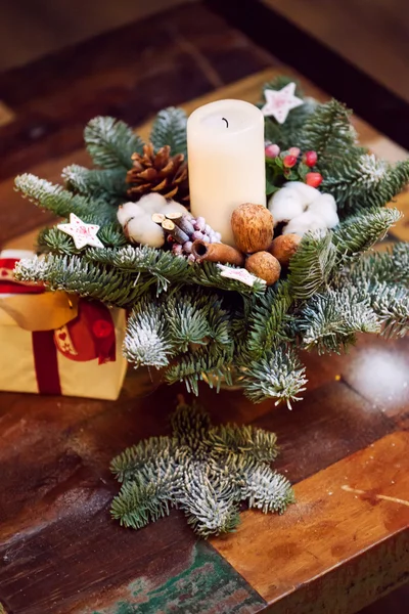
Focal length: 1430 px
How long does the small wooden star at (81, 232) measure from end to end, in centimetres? 3.8 cm
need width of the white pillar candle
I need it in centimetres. 5.8 cm
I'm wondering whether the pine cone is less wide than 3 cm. no
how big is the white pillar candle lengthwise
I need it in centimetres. 10.8 cm
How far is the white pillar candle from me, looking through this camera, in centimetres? 108.5 cm
